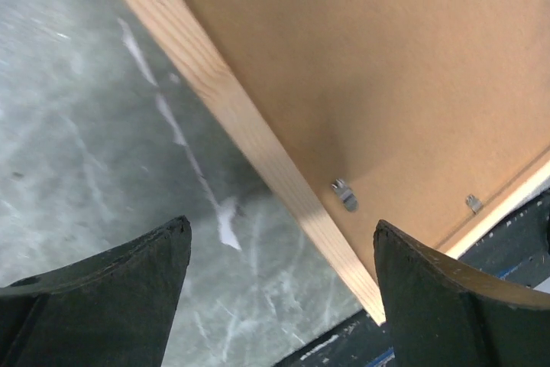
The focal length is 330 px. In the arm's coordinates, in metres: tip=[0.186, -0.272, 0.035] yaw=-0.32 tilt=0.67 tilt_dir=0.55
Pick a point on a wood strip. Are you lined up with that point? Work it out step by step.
Wood strip: at (166, 18)
Where the gripper would land if it went straight down: (262, 203)
Error right in the picture ≈ -0.038 m
Error up in the picture ≈ 0.082 m
Picture right, in the arm's axes = (cos(yaw), sin(yaw)) = (cos(-0.32), sin(-0.32)) = (0.949, -0.315)
Picture up, in the arm's axes = (-sin(yaw), cos(yaw)) = (0.315, 0.949)
Move = error right × picture right + error up × picture up = -0.038 × (0.949, -0.315) + 0.082 × (0.315, 0.949) = (-0.010, 0.090) m
Target = tip + move = (0.186, -0.272) + (-0.010, 0.090) = (0.176, -0.182) m
Length of the move = √((-0.010)² + 0.090²) = 0.091 m
Lined up (within 0.02 m)? 0.091 ≥ 0.02, so no
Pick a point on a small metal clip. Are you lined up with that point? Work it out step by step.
Small metal clip: at (342, 190)
Where the gripper would land if it went straight down: (262, 203)
Error right in the picture ≈ 0.040 m
Error up in the picture ≈ 0.004 m
Picture right, in the arm's axes = (cos(yaw), sin(yaw)) = (cos(-0.32), sin(-0.32)) = (0.949, -0.315)
Picture up, in the arm's axes = (-sin(yaw), cos(yaw)) = (0.315, 0.949)
Move = error right × picture right + error up × picture up = 0.040 × (0.949, -0.315) + 0.004 × (0.315, 0.949) = (0.039, -0.009) m
Target = tip + move = (0.186, -0.272) + (0.039, -0.009) = (0.225, -0.281) m
Length of the move = √(0.039² + (-0.009)²) = 0.040 m
Lined up (within 0.02 m)? 0.040 ≥ 0.02, so no
